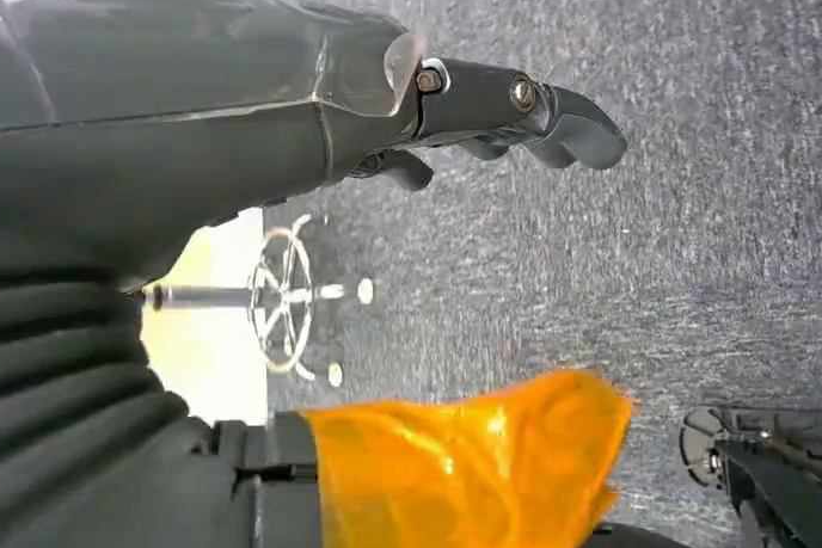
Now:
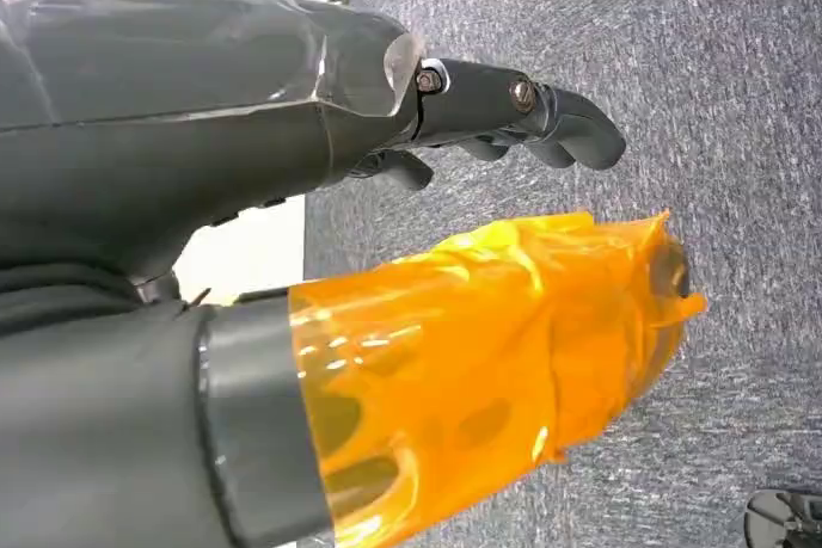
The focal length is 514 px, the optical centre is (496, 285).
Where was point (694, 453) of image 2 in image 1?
[639, 376]
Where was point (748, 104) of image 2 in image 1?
[700, 41]
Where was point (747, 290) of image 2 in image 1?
[691, 225]
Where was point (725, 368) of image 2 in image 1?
[669, 298]
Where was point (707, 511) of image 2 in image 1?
[649, 428]
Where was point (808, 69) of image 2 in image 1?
[757, 7]
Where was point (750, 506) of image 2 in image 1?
[686, 422]
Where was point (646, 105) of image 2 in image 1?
[603, 41]
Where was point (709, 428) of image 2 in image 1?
[652, 353]
